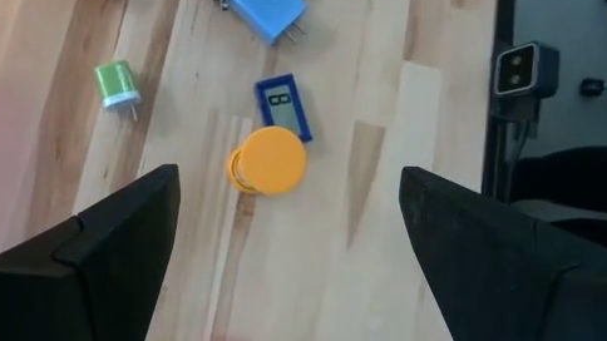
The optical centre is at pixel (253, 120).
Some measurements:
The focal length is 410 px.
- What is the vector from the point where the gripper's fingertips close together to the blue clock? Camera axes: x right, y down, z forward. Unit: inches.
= 0.7, -1.2, 9.8
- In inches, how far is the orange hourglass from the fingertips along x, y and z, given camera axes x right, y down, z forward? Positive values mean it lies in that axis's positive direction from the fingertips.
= 0.0, 0.3, 6.0
